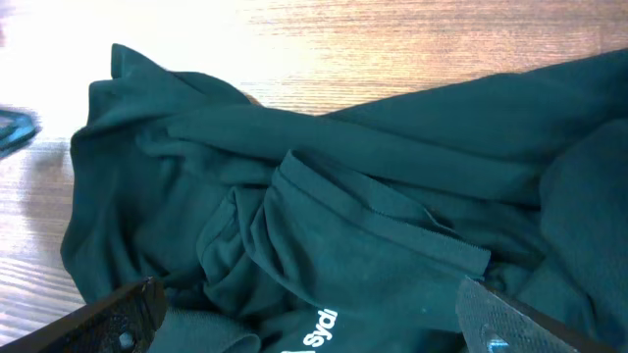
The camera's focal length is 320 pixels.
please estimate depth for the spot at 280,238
22.0 cm

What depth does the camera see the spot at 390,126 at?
24.0 cm

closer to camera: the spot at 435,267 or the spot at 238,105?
the spot at 435,267

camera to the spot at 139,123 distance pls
27.3 cm

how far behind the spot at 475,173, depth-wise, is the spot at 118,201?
4.6 cm

